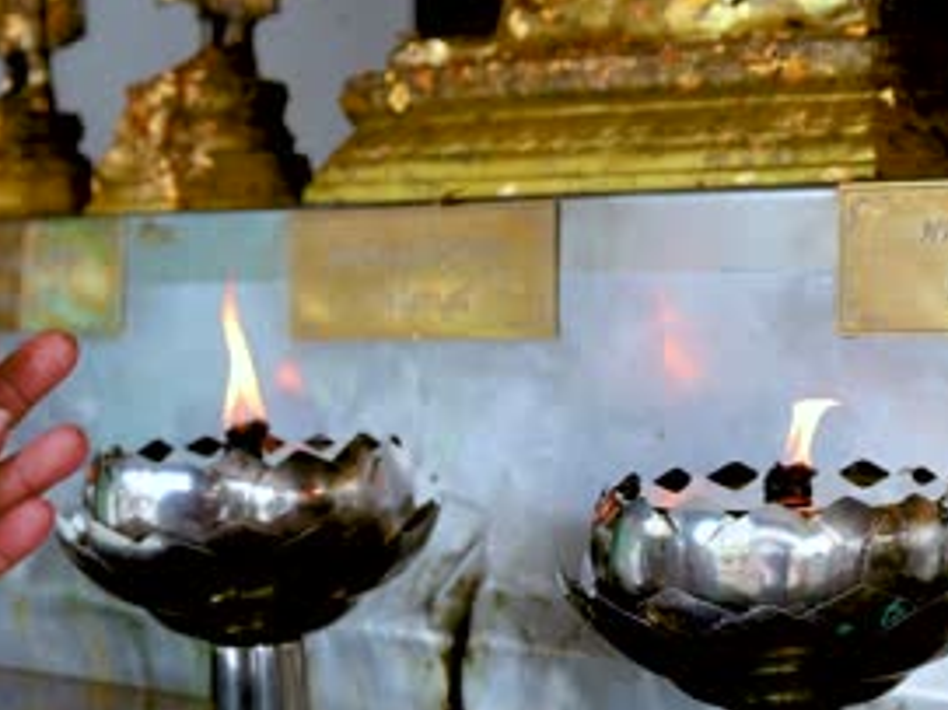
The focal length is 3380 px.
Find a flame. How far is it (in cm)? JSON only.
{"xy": [239, 368], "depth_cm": 139.4}
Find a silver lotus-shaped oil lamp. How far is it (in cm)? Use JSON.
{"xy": [250, 557], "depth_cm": 132.9}
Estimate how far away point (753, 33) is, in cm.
152.1
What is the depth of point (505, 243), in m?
1.509
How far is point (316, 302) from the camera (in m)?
1.576
